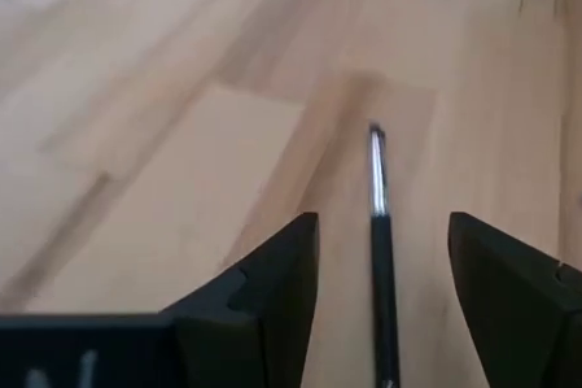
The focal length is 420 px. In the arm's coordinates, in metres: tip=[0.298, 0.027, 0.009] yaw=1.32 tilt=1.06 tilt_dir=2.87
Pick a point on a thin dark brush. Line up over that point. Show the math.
Thin dark brush: at (376, 183)
Spot straight below the gripper: (381, 262)
Gap right in the picture ≈ -0.001 m
Gap up in the picture ≈ 0.029 m
Picture right, in the arm's axes = (cos(yaw), sin(yaw)) = (cos(1.32), sin(1.32)) = (0.248, 0.969)
Picture up, in the arm's axes = (-sin(yaw), cos(yaw)) = (-0.969, 0.248)
Move = gap right × picture right + gap up × picture up = -0.001 × (0.248, 0.969) + 0.029 × (-0.969, 0.248) = (-0.028, 0.006) m
Goal = tip + move = (0.298, 0.027) + (-0.028, 0.006) = (0.270, 0.033) m
Distance to move = √((-0.028)² + 0.006²) = 0.029 m
Lined up to begin with (within 0.02 m)? 0.029 ≥ 0.02, so no
